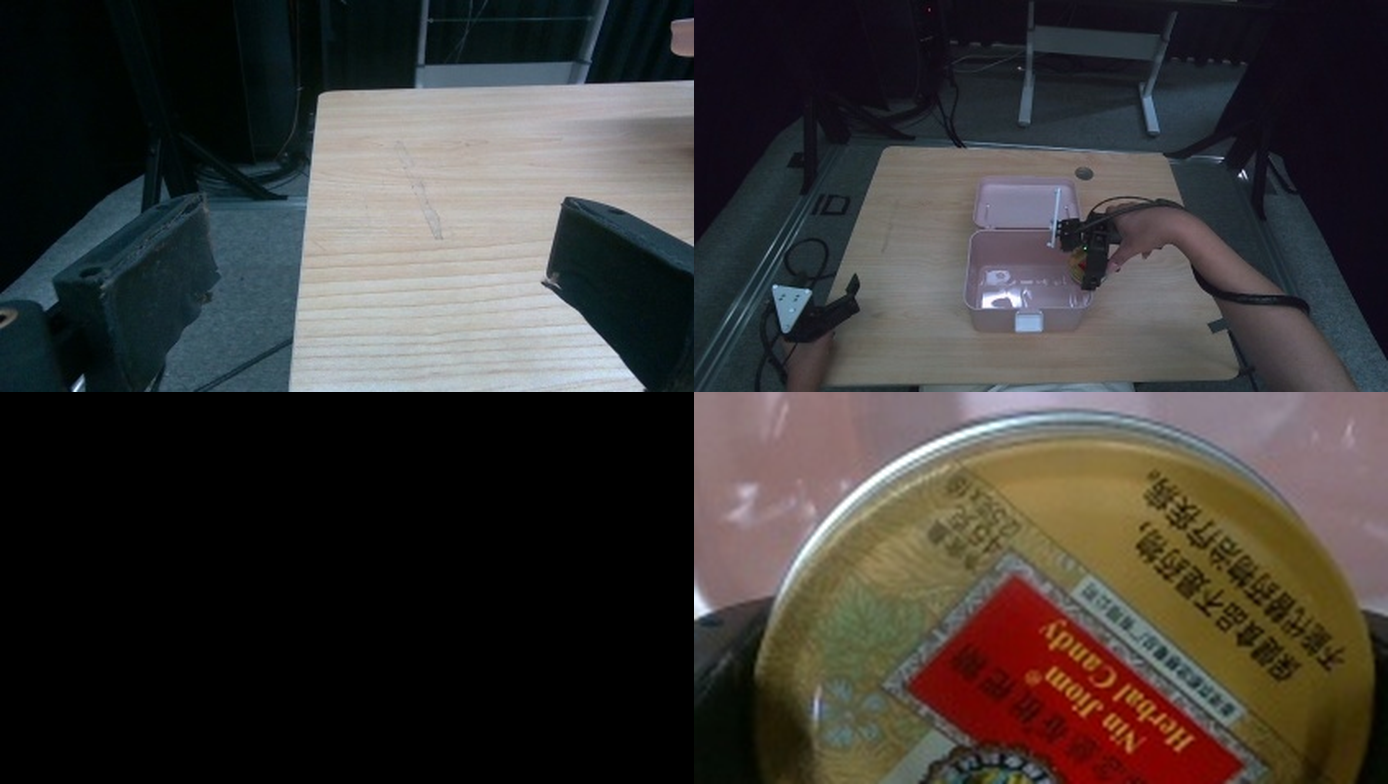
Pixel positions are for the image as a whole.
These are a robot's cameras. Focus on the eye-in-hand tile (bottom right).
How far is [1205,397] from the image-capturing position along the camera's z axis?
9.28 inches

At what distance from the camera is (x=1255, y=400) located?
0.237 meters

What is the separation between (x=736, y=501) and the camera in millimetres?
237

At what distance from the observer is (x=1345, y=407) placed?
23.9 centimetres

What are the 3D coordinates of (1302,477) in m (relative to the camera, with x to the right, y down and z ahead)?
(0.084, -0.036, 0.245)

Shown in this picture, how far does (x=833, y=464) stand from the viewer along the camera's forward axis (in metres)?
0.236

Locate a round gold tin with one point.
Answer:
[1067, 691]

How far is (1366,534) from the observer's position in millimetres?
253

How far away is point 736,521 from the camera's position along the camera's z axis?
0.239 metres

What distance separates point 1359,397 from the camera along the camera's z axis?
9.38 inches
